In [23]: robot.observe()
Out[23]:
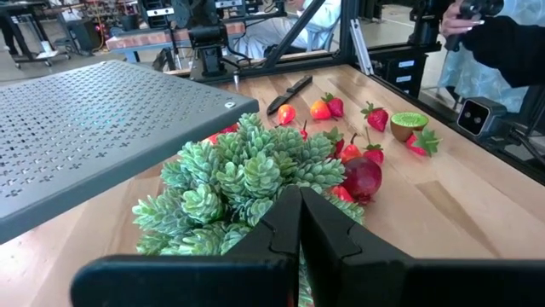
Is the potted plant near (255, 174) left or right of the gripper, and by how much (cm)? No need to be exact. 2 to the left
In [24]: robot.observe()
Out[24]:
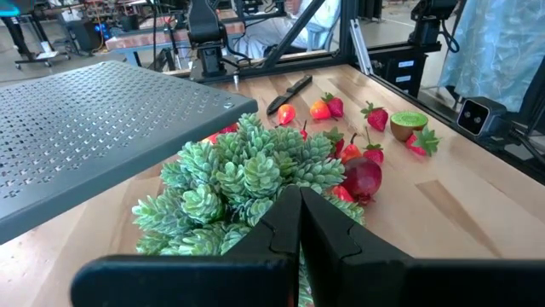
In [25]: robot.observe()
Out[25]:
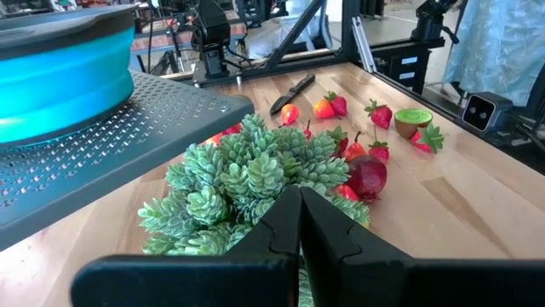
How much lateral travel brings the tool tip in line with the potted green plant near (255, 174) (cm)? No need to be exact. 2 to the left
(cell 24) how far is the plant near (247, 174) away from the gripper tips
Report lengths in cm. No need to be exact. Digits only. 5
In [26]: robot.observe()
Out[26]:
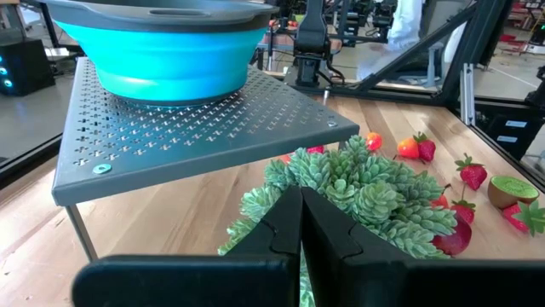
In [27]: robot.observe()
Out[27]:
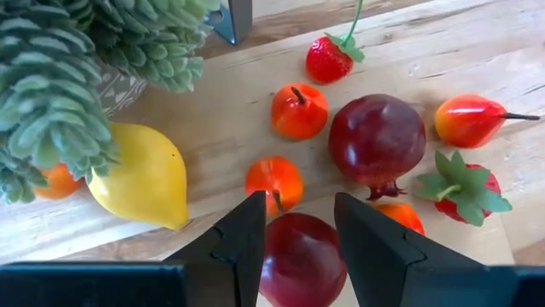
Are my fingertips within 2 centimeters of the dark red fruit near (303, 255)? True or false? False
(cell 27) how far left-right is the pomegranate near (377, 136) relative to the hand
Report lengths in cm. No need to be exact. 4 to the right
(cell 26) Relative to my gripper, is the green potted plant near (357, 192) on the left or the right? right
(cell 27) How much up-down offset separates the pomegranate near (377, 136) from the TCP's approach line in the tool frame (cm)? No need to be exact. 2 up
